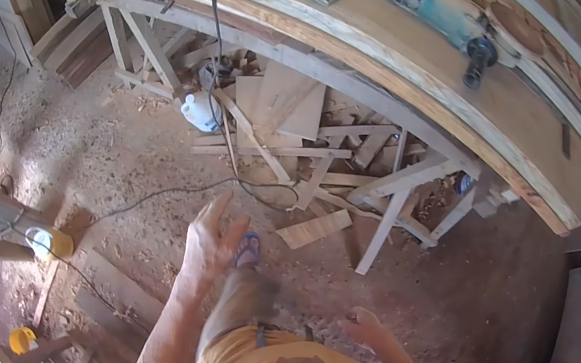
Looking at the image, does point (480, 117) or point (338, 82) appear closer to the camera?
point (480, 117)

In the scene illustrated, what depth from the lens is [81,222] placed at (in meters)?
1.29

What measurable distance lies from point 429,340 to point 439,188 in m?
0.80

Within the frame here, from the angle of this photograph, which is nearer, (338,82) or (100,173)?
(338,82)

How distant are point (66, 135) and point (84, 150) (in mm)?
214

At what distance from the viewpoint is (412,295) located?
1.35 meters

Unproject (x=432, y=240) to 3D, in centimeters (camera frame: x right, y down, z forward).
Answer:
(64.1, 24.2, 125.2)

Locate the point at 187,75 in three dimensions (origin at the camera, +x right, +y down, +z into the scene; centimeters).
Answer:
(-55.6, -60.7, 156.5)

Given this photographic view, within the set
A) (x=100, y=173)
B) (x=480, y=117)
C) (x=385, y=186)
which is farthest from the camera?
(x=100, y=173)

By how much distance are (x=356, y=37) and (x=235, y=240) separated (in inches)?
17.34

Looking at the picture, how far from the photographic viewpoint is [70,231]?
4.208 ft

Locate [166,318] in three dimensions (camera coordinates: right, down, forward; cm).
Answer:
(-18.2, 19.8, 39.2)

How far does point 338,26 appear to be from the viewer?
0.54m

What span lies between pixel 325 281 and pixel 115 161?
1.19m

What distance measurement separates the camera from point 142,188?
4.430 feet

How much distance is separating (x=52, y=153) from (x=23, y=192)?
0.38 m

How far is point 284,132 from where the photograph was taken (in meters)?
1.39

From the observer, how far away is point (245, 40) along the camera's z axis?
83.8cm

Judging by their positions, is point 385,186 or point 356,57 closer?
point 356,57

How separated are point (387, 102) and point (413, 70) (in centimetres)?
24.9

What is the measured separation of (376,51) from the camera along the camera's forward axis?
1.787 feet

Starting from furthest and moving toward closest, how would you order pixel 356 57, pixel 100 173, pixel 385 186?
pixel 100 173, pixel 385 186, pixel 356 57

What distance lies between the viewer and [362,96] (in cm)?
81.5
